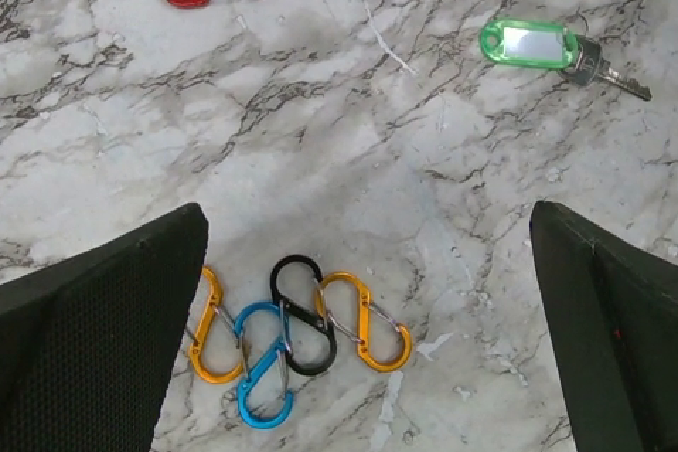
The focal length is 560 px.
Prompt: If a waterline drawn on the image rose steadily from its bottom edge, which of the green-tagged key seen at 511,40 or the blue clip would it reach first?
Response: the blue clip

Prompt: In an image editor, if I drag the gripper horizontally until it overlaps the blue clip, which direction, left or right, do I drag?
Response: left

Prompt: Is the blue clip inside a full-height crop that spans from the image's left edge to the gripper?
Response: yes

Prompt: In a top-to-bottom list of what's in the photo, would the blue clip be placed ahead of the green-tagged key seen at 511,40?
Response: no

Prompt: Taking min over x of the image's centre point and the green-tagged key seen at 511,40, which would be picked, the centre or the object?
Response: the centre

